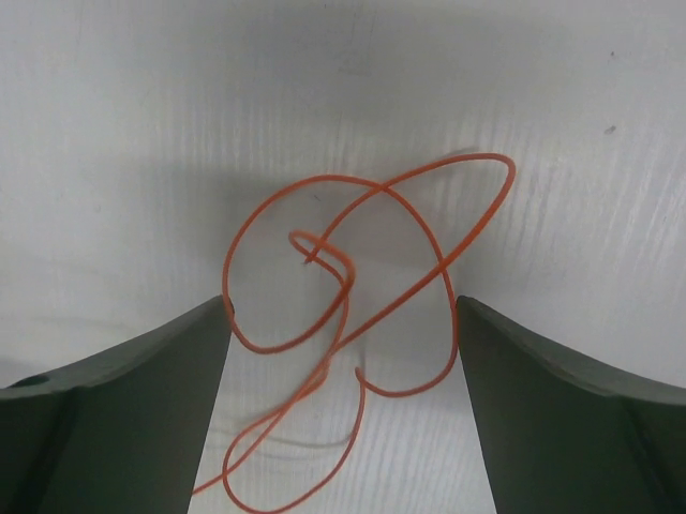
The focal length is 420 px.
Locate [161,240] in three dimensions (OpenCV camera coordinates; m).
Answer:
(-0.074, -0.006, 0.167)

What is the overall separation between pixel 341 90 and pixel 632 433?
0.128 meters

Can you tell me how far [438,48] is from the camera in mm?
142

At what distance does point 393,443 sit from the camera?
0.592ft

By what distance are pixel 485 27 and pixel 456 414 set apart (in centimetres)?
14.4

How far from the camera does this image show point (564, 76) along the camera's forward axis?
141mm

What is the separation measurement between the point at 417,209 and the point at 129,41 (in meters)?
0.119

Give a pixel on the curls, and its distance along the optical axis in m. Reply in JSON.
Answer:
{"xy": [472, 157], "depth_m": 0.149}

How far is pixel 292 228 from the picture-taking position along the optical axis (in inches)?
6.35

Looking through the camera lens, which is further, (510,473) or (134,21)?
(134,21)

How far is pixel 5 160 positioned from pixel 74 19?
0.198ft

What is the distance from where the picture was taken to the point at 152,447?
92 millimetres

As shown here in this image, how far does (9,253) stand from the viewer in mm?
173

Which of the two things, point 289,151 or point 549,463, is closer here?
point 549,463

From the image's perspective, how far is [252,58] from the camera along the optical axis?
0.148 m

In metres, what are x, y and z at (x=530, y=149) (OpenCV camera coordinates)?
(0.062, -0.037, 0.148)

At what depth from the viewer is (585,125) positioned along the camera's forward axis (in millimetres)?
144
